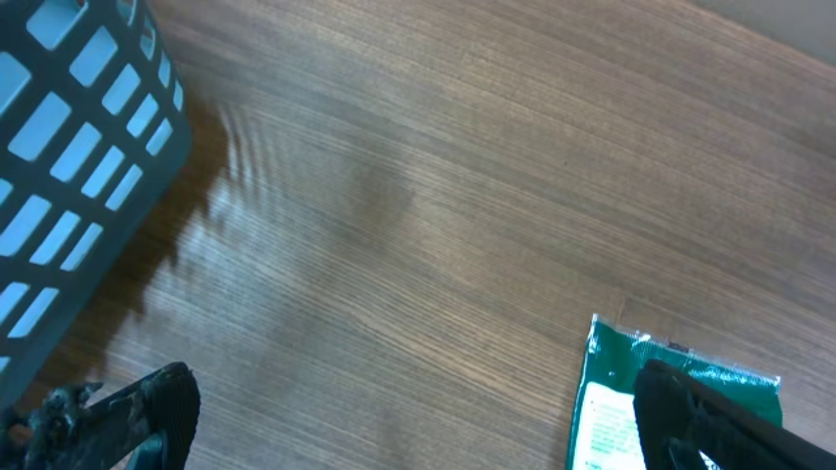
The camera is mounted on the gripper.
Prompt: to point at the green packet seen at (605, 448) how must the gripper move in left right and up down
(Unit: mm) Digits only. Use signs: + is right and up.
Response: [115, -157]

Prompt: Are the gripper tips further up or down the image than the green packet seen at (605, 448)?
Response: up

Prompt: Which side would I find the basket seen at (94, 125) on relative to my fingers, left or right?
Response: left

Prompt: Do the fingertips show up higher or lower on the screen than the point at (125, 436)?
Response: higher

